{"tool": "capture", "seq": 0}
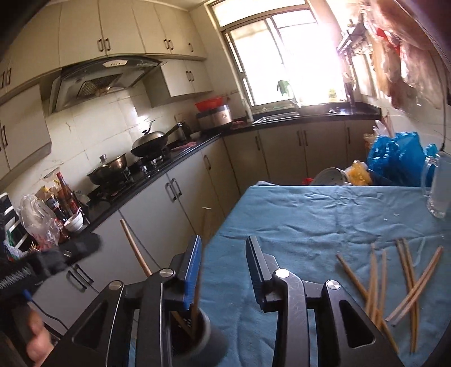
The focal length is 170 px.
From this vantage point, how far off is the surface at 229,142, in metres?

~1.57 metres.

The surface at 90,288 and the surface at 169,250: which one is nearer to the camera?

The surface at 90,288.

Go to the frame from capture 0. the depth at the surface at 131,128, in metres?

~1.32 metres.

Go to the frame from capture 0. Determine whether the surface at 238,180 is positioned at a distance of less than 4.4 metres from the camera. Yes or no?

Yes.

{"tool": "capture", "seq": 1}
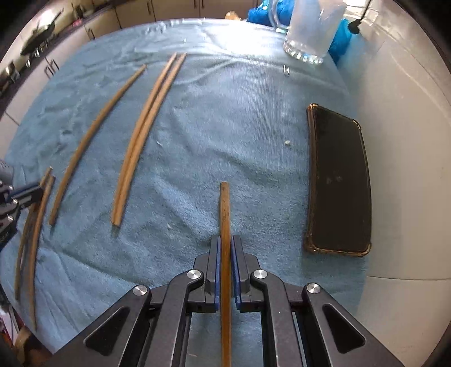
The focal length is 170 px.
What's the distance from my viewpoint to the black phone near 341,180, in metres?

~0.14 metres.

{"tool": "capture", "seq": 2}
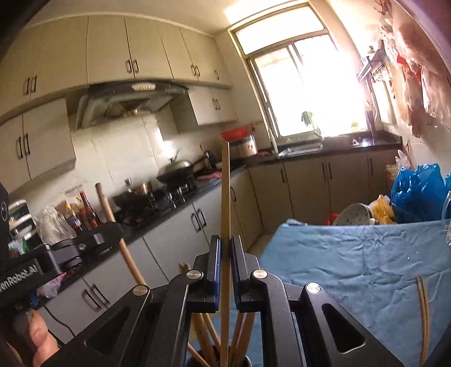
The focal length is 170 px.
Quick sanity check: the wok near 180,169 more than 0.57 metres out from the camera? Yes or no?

Yes.

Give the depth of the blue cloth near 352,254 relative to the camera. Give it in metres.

~0.32 metres.

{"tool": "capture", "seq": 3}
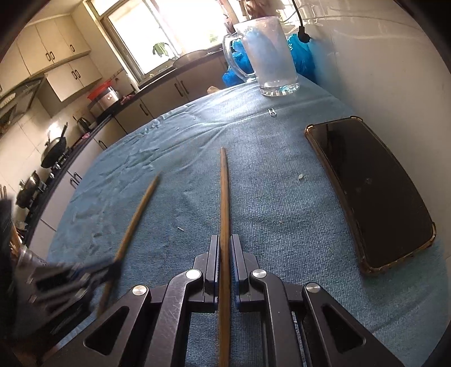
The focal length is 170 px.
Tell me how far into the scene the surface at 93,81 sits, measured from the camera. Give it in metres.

~1.24 metres.

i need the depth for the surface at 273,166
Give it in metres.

~0.16 metres.

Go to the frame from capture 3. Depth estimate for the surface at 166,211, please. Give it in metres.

~0.18 metres.

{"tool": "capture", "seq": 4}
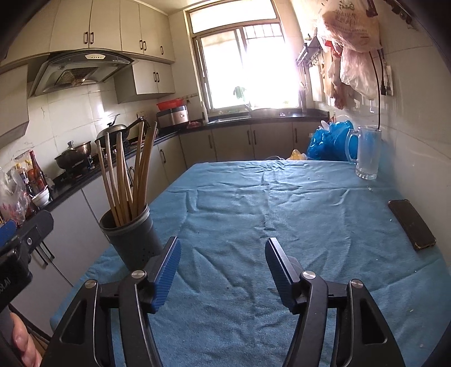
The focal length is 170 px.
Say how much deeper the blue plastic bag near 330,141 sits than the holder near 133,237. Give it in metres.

~0.46 metres.

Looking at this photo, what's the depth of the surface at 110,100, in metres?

~1.30 metres.

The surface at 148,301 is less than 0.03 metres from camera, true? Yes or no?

No.

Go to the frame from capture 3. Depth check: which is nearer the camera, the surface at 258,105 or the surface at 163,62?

The surface at 258,105.

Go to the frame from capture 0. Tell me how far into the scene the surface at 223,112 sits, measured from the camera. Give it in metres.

~1.48 metres.

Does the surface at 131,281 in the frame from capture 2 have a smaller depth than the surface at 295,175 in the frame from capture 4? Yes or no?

No.

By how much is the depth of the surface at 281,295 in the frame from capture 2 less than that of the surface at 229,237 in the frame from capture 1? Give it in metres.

0.07 metres.

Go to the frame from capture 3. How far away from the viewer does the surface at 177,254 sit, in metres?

~0.14 metres.

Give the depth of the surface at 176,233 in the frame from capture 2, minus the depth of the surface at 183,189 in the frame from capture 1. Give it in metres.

0.82 metres.

